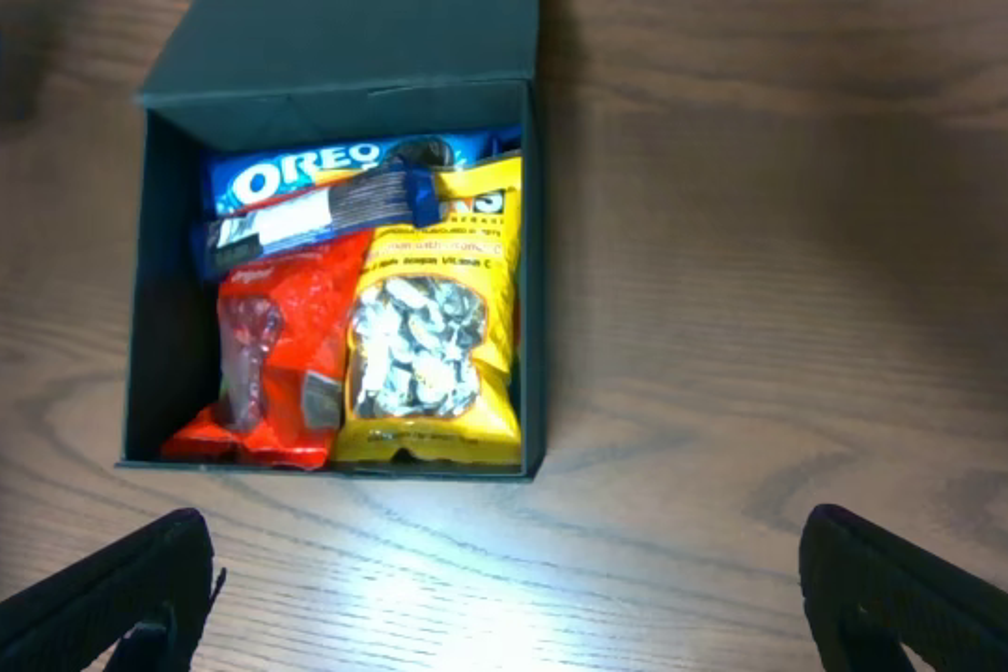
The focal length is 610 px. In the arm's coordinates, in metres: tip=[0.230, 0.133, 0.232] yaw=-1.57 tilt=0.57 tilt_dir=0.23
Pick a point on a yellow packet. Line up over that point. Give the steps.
Yellow packet: pixel (430, 409)
Spot straight below the gripper: (562, 451)
Offset right in the picture ~ -0.063 m
Offset up in the picture ~ 0.023 m
Picture right, in the arm's axes = (cos(yaw), sin(yaw)) = (cos(-1.57), sin(-1.57)) = (0.001, -1.000)
Picture up, in the arm's axes = (-sin(yaw), cos(yaw)) = (1.000, 0.001)
Move = offset right * picture right + offset up * picture up = -0.063 * (0.001, -1.000) + 0.023 * (1.000, 0.001) = (0.023, 0.063) m
Goal = tip + move = (0.230, 0.133) + (0.023, 0.063) = (0.253, 0.196) m
Length of the move = sqrt(0.023**2 + 0.063**2) = 0.067 m
Lined up to begin with (within 0.02 m)? 0.067 >= 0.02, so no
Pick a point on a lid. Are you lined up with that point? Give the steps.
Lid: pixel (251, 47)
Spot straight below the gripper: (562, 451)
Offset right in the picture ~ -0.150 m
Offset up in the picture ~ 0.202 m
Picture right, in the arm's axes = (cos(yaw), sin(yaw)) = (cos(-1.57), sin(-1.57)) = (0.001, -1.000)
Picture up, in the arm's axes = (-sin(yaw), cos(yaw)) = (1.000, 0.001)
Move = offset right * picture right + offset up * picture up = -0.150 * (0.001, -1.000) + 0.202 * (1.000, 0.001) = (0.202, 0.150) m
Goal = tip + move = (0.230, 0.133) + (0.202, 0.150) = (0.432, 0.283) m
Length of the move = sqrt(0.202**2 + 0.150**2) = 0.252 m
Lined up (within 0.02 m)? 0.252 >= 0.02, so no
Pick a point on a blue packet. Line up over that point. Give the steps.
Blue packet: pixel (251, 178)
Spot straight below the gripper: (562, 451)
Offset right in the picture ~ -0.166 m
Offset up in the picture ~ 0.148 m
Picture right, in the arm's axes = (cos(yaw), sin(yaw)) = (cos(-1.57), sin(-1.57)) = (0.001, -1.000)
Picture up, in the arm's axes = (-sin(yaw), cos(yaw)) = (1.000, 0.001)
Move = offset right * picture right + offset up * picture up = -0.166 * (0.001, -1.000) + 0.148 * (1.000, 0.001) = (0.148, 0.166) m
Goal = tip + move = (0.230, 0.133) + (0.148, 0.166) = (0.378, 0.299) m
Length of the move = sqrt(0.148**2 + 0.166**2) = 0.222 m
Lined up to begin with (within 0.02 m)? 0.222 >= 0.02, so no
